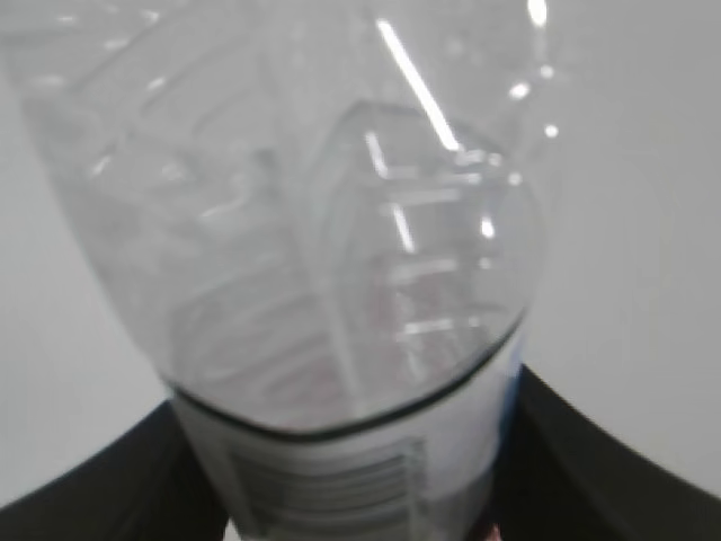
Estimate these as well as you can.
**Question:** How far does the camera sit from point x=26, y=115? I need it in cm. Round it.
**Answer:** 33

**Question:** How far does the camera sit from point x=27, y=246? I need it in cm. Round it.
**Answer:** 32

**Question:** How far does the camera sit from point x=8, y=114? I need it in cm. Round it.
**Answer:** 32

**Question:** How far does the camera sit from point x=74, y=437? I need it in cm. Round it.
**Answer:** 31

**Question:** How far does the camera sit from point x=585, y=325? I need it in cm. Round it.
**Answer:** 30

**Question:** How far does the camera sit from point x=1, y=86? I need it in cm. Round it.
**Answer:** 32

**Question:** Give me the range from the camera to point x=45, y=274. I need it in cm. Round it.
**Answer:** 33

